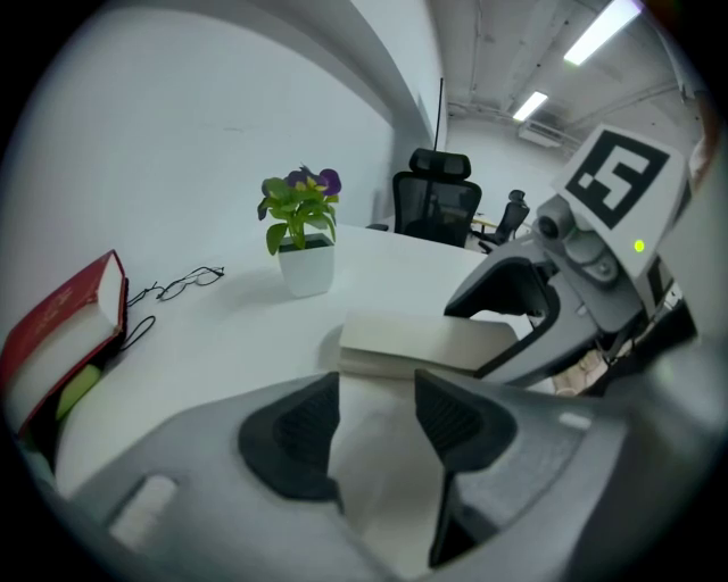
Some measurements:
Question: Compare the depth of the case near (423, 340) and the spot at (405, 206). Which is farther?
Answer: spot at (405, 206)

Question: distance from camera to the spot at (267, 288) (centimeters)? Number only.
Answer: 22.4

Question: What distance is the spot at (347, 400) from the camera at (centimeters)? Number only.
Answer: 11.1

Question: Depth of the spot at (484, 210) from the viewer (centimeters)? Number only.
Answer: 314.2

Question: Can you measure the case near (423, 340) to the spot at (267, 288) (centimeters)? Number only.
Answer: 21.4

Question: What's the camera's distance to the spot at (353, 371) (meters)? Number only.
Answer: 0.128

